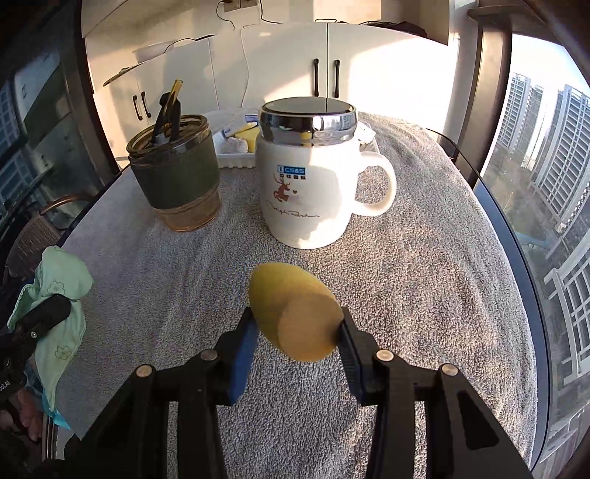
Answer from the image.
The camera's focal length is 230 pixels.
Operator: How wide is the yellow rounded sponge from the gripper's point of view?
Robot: 0.035 m.
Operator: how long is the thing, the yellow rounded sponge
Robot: 0.055 m.
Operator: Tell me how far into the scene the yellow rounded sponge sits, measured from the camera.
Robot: 0.094 m.
